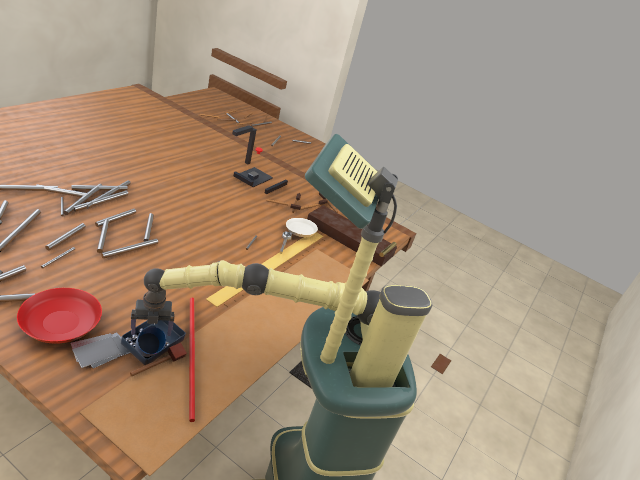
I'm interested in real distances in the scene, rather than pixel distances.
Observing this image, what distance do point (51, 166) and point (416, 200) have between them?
3.177 metres

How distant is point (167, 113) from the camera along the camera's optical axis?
3.410m

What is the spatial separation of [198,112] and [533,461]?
2.914 m

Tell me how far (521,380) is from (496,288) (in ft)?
3.009

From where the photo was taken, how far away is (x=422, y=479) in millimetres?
2507

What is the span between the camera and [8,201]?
2297 millimetres

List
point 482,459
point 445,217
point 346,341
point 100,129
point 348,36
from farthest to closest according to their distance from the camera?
point 445,217, point 348,36, point 100,129, point 482,459, point 346,341

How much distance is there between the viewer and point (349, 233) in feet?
8.675

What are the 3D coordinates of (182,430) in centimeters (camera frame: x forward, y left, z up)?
(160.3, 41.6, -57.6)

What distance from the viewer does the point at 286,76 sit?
426.5 cm

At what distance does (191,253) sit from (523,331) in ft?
8.006

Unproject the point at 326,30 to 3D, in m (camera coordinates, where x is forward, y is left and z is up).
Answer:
(3.929, -0.048, 1.553)

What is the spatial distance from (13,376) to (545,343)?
3174 millimetres

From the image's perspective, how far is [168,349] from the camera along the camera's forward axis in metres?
1.803

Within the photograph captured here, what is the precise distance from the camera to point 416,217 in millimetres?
4615

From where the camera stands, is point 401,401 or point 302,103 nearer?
point 401,401

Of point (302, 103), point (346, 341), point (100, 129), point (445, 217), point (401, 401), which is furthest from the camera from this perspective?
point (445, 217)

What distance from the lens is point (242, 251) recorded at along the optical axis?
94.93 inches

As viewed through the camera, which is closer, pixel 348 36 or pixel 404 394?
pixel 404 394

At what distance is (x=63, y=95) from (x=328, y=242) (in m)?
3.217

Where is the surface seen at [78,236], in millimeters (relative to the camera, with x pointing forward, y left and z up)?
(2221, 1013, 15)

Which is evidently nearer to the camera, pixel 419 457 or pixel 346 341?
pixel 346 341

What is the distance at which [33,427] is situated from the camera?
2.255 meters
